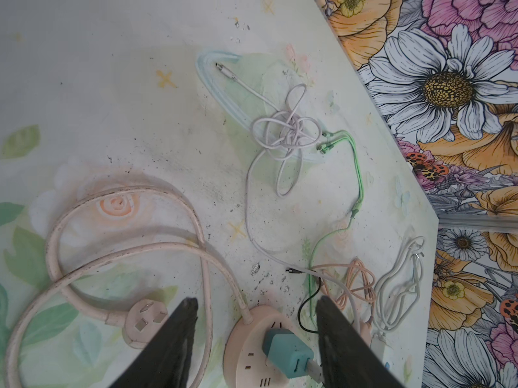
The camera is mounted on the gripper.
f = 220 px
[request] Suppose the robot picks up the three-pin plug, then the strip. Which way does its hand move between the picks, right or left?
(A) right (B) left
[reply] (A) right
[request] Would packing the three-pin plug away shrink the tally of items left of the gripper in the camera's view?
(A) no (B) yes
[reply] (B) yes
